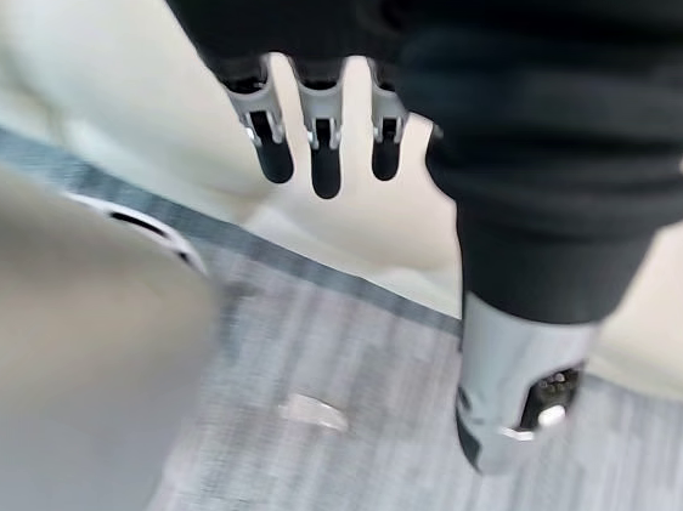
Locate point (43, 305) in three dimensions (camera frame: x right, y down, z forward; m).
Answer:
(-0.113, 0.019, 0.148)

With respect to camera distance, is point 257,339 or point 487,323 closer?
point 487,323

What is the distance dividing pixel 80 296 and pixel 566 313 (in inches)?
7.20

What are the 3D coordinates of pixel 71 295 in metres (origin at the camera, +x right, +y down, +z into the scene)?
(-0.111, 0.016, 0.161)

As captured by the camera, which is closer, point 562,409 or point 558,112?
point 558,112

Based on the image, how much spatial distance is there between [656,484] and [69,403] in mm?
1381

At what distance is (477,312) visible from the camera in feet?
0.225

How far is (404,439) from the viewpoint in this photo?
684 mm

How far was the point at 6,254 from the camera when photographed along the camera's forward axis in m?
0.140

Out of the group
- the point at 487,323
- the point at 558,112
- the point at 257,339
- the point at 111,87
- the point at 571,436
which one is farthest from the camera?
the point at 571,436

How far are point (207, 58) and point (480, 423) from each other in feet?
0.334

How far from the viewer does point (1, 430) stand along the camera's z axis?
0.486 feet

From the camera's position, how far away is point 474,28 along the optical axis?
0.049m

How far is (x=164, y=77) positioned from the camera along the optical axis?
0.254 m

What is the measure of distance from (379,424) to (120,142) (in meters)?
0.588

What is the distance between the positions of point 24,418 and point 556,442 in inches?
40.11

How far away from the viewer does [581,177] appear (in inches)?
1.94

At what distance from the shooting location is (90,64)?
25.7 cm

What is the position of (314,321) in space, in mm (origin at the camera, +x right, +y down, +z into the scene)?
(-45, 111, 631)

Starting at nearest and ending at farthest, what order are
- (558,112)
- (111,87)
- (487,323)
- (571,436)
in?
(558,112) < (487,323) < (111,87) < (571,436)

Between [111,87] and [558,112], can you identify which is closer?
[558,112]

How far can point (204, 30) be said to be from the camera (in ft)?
0.239

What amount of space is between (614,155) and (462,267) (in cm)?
3.1
